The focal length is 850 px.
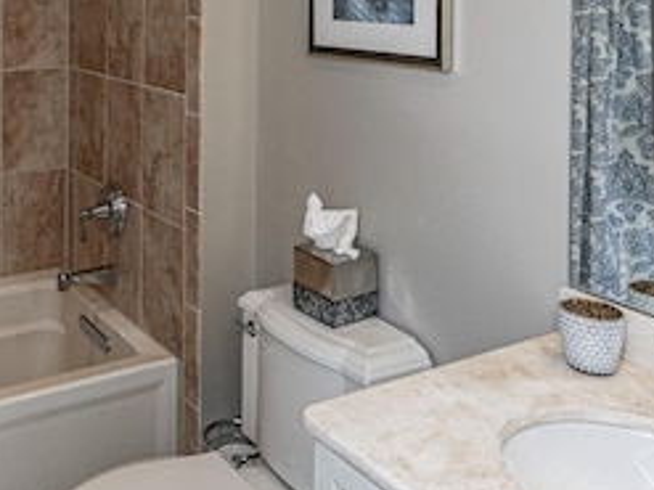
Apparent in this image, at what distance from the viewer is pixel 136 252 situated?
2.50m

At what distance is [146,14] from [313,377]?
1.16 meters

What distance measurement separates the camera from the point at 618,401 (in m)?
1.40

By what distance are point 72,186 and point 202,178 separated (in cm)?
90

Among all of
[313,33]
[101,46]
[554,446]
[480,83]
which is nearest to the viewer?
[554,446]

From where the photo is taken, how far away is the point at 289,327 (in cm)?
190

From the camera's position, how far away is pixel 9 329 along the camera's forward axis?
279 cm

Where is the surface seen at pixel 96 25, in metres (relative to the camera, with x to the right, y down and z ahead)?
(-0.74, -0.71, 2.62)

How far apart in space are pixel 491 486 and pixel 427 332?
0.74 meters

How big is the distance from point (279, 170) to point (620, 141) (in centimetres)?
92

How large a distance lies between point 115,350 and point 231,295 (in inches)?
18.4

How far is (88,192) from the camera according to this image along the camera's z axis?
2.77 metres

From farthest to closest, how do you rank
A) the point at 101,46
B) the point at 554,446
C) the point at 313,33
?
the point at 101,46 → the point at 313,33 → the point at 554,446

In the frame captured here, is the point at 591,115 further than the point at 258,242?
No

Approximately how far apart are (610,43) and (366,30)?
0.54 meters

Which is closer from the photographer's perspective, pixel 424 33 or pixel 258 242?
pixel 424 33

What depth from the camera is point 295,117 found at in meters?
2.14

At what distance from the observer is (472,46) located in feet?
5.49

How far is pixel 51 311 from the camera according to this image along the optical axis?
112 inches

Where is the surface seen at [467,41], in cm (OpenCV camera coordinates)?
(26, -39, 168)

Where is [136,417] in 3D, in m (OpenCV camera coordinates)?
(-0.53, 0.47, 2.30)

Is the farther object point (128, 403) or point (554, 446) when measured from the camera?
point (128, 403)

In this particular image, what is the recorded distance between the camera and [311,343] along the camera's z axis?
1827 mm
